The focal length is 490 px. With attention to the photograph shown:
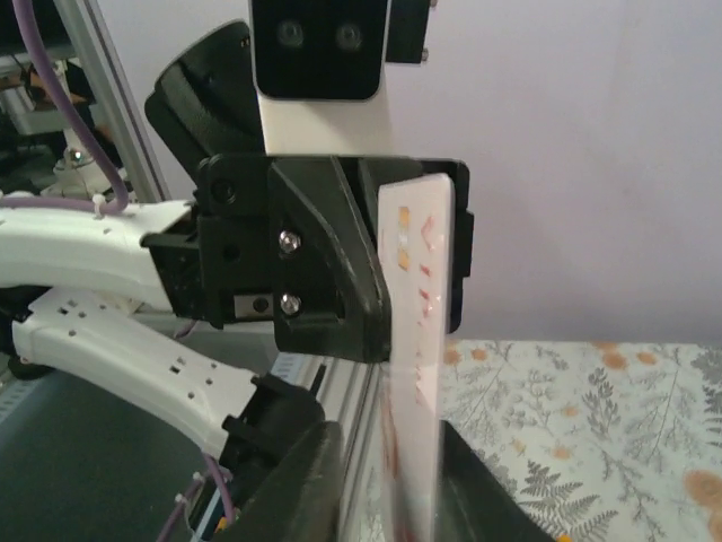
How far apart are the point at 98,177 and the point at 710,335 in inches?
49.22

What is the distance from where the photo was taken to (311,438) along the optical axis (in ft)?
0.275

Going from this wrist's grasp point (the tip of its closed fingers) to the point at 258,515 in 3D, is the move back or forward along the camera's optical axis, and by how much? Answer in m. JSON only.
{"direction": "back", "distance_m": 0.035}

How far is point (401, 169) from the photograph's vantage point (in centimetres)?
15.3

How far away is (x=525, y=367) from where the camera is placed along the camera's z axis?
0.600 metres

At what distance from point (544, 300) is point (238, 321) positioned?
0.550 metres

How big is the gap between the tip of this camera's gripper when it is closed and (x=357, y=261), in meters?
0.041

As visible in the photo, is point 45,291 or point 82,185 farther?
point 82,185

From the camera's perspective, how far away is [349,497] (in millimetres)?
493

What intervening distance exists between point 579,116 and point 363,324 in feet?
1.649

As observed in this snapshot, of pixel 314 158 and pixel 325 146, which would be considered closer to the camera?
pixel 314 158

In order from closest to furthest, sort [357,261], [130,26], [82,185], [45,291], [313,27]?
1. [357,261]
2. [313,27]
3. [45,291]
4. [130,26]
5. [82,185]

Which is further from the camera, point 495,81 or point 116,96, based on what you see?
point 116,96

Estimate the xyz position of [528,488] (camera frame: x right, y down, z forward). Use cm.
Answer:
(16.6, 21.5, 46.9)

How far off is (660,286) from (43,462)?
785 millimetres

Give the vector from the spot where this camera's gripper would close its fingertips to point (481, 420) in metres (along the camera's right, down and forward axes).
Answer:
(0.132, 0.135, 0.449)

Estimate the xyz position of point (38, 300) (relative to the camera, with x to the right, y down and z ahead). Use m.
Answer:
(-0.260, 0.024, 0.397)

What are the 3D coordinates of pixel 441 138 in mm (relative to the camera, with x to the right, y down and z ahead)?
(94, -153, 558)

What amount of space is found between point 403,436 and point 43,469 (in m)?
0.636

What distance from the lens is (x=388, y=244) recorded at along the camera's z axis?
0.103 metres

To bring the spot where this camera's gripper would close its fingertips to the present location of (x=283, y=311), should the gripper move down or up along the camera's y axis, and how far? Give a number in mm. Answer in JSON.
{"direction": "up", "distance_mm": 21}

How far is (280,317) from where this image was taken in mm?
164

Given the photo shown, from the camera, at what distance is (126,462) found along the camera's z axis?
22.05 inches

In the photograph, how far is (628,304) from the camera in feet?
2.054

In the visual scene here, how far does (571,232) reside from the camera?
0.588 meters

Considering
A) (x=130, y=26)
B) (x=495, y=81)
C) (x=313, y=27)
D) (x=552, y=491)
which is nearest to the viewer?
(x=313, y=27)

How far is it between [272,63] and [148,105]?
12.7 centimetres
